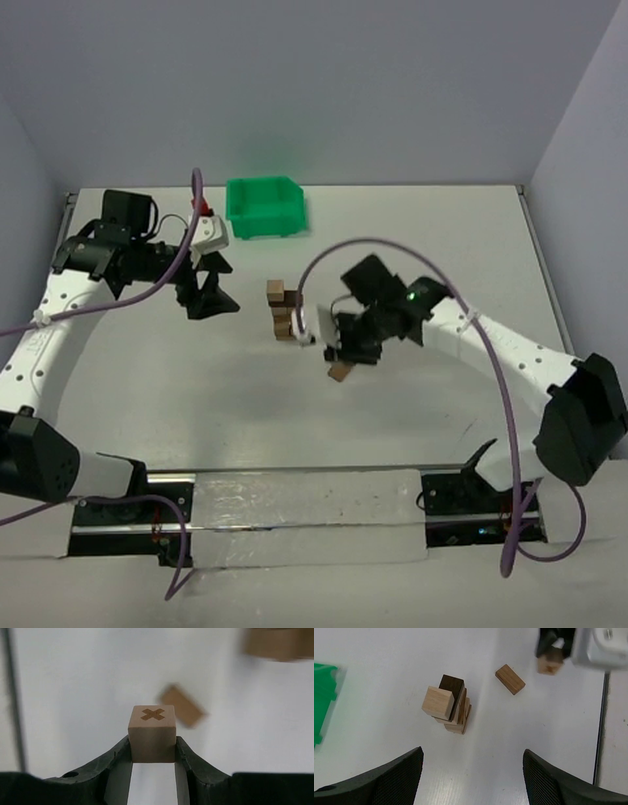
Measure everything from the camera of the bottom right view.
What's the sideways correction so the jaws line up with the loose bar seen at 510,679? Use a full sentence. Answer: Measured sideways from the fingers, the position of the loose bar seen at 510,679 is 2.5 inches to the right.
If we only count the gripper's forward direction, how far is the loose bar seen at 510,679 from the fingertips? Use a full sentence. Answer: Projected onto the approach axis, the distance from the fingertips to the loose bar seen at 510,679 comes to 10.1 inches.
